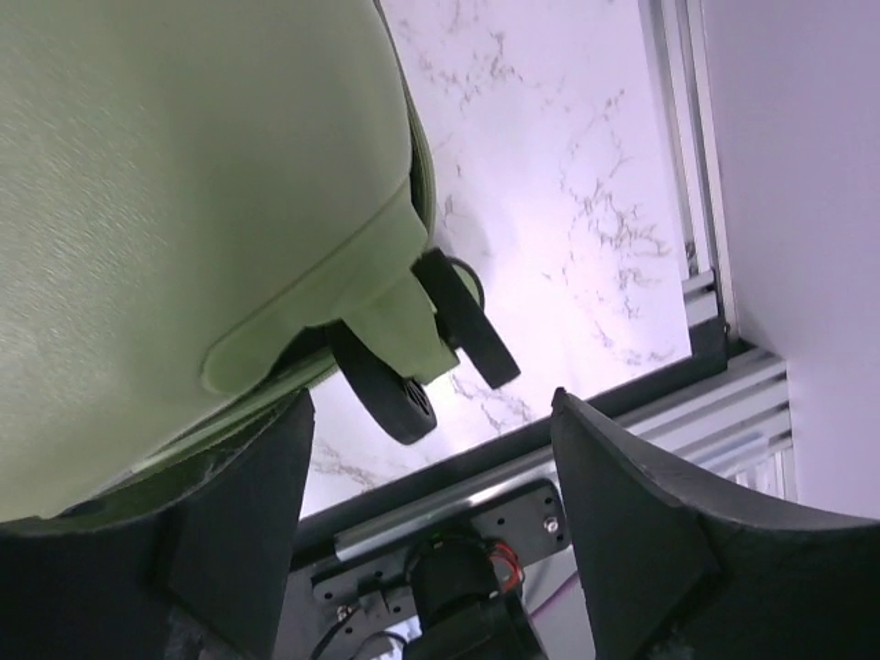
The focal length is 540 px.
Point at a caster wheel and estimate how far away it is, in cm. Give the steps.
Position in the image: (462, 322)
Edge pixels: (441, 333), (481, 309)
Apparent span = sqrt((481 - 441)^2 + (333 - 309)^2) = 47 px
Physical span ≈ 1.5 cm
Distance = focal length * physical span / apparent span = 540 * 1.5 / 47 = 17.2 cm
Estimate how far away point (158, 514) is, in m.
0.07
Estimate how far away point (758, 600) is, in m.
0.06
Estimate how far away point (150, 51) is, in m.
0.10
